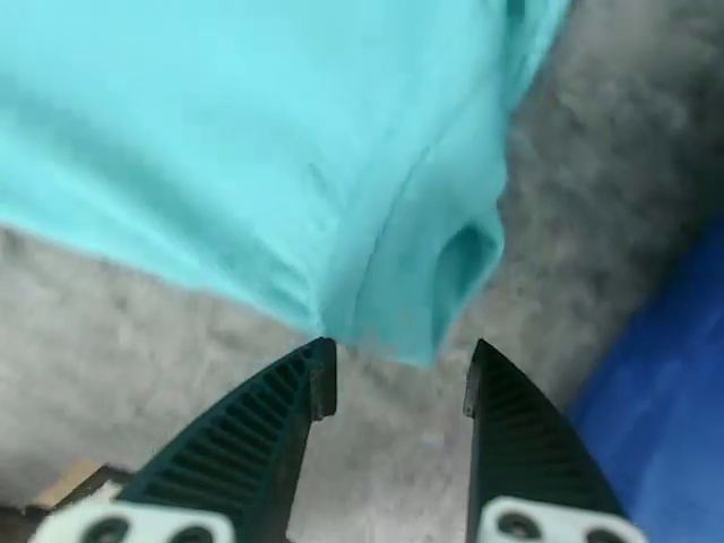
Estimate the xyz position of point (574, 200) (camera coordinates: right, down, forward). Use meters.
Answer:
(0.046, -0.016, 0.117)

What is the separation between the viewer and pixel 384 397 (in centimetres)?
15.9

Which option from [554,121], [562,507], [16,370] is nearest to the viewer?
[562,507]

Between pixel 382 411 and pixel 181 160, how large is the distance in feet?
0.31

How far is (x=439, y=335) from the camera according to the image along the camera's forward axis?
14.1 cm

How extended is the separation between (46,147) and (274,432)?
88 mm

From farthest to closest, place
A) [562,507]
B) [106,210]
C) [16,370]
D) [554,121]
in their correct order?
[16,370] → [106,210] → [554,121] → [562,507]

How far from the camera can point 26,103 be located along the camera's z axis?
0.12m

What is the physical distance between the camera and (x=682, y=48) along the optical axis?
0.10 metres

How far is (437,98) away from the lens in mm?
107

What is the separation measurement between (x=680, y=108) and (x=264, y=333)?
11.6 centimetres

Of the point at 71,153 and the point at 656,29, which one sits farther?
the point at 71,153

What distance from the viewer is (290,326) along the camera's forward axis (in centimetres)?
14.7

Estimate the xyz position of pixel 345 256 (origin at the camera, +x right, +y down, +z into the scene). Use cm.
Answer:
(-0.7, -0.4, 13.1)

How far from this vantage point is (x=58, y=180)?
0.13 meters

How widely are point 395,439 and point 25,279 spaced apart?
122 millimetres

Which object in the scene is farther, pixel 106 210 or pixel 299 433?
pixel 106 210

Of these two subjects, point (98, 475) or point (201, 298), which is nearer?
point (201, 298)

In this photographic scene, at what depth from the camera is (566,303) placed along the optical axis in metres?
0.13

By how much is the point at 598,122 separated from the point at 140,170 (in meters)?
0.10

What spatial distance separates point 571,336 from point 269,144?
0.09 m

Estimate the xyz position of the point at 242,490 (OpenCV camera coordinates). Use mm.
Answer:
(-21, 35, 83)

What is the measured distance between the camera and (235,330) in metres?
0.15
